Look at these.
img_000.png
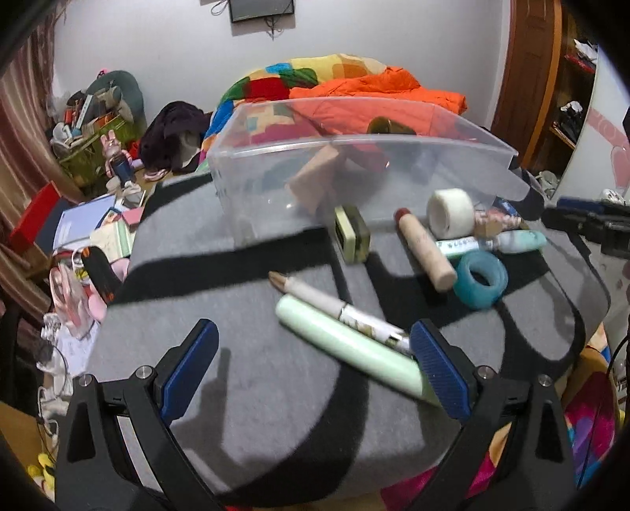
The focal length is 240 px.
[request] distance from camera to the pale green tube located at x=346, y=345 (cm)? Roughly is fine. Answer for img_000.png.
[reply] 11 cm.
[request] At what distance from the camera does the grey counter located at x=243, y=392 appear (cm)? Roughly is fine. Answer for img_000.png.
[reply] 11 cm.
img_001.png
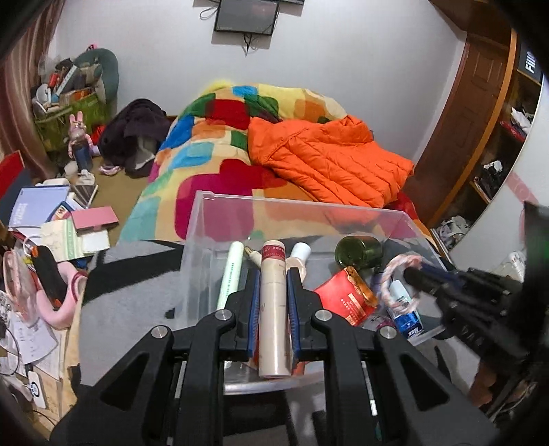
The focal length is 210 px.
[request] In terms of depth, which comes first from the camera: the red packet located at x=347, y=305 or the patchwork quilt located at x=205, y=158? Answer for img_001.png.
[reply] The red packet.
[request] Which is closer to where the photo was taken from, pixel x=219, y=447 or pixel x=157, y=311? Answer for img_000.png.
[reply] Pixel x=219, y=447.
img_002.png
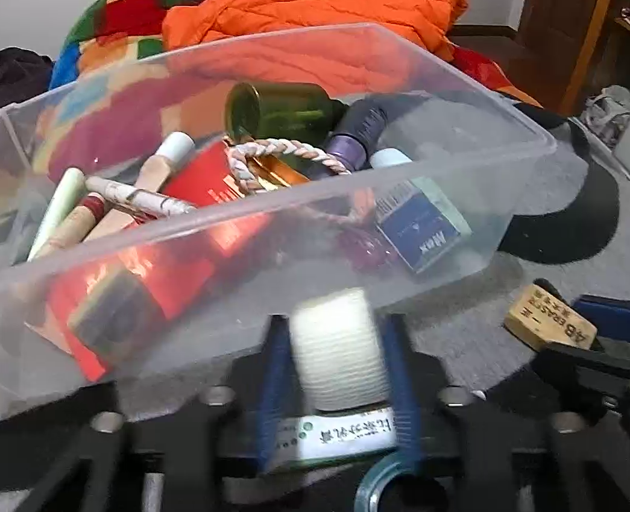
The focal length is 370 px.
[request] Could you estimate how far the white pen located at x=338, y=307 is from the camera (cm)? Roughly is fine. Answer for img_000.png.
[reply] 13 cm.
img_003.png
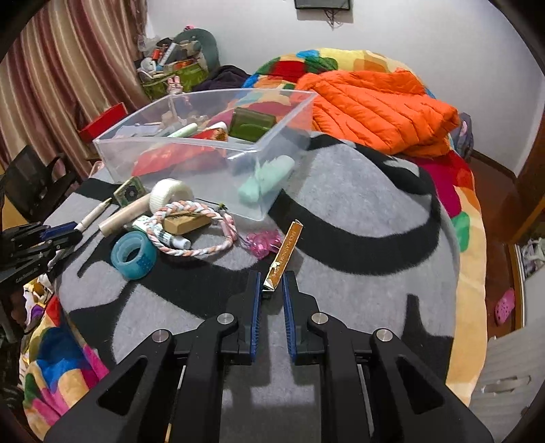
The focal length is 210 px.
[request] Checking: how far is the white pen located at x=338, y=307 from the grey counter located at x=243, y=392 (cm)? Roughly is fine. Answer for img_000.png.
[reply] 7 cm.
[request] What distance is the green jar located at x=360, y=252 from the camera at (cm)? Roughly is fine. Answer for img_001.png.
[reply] 21 cm.
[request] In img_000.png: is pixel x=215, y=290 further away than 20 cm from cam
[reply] Nope.
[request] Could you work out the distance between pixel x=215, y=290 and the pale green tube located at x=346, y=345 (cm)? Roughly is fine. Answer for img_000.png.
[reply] 9 cm.
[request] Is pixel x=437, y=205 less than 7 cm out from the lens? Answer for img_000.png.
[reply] Nope.
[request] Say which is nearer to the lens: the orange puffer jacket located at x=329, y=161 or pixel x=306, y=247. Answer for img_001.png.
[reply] Pixel x=306, y=247.
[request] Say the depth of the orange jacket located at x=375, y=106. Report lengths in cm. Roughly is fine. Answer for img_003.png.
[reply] 37 cm.
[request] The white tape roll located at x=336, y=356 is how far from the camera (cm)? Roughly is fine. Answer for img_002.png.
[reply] 11 cm.
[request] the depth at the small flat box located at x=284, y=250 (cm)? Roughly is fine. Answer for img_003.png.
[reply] 14 cm.
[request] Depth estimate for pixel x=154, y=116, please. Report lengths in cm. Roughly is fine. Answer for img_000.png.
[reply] 128 cm.
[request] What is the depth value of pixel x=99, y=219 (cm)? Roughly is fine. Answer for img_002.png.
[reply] 18 cm.
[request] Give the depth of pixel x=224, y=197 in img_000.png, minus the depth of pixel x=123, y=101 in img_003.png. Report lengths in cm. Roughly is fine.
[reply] -113 cm.
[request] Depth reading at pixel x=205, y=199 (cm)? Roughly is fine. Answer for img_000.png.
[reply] 23 cm.
